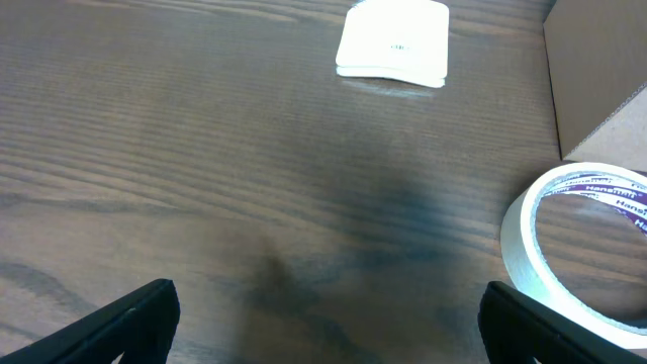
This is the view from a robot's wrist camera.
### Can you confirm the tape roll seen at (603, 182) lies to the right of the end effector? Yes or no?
Yes.

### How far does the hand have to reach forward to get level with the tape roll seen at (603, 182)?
9.0 cm.

